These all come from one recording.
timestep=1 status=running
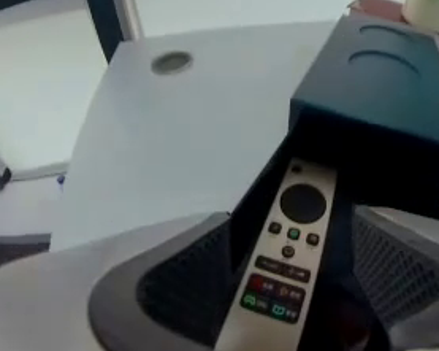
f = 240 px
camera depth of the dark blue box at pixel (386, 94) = 6.4 in
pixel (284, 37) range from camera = 14.2 in
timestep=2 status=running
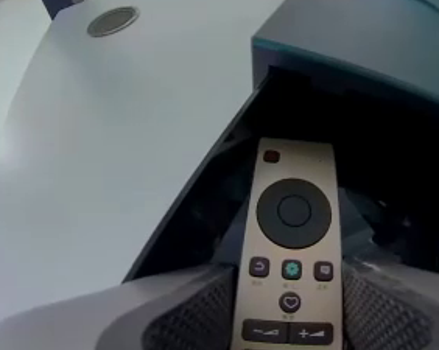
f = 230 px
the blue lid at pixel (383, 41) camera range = 3.4 in
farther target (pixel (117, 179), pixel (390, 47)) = pixel (117, 179)
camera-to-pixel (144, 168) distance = 5.9 in
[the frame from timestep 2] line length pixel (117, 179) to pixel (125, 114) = 2.1 in
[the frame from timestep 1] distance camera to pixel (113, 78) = 13.5 in
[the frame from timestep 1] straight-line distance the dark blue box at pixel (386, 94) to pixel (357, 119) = 1.9 in
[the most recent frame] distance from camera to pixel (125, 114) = 6.8 in
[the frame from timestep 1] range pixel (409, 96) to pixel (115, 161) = 11.4 in
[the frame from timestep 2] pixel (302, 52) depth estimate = 3.5 in
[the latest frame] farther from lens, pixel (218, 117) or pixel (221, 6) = pixel (221, 6)
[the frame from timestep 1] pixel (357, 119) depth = 6.0 in
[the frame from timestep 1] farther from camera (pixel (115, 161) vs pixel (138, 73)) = pixel (138, 73)
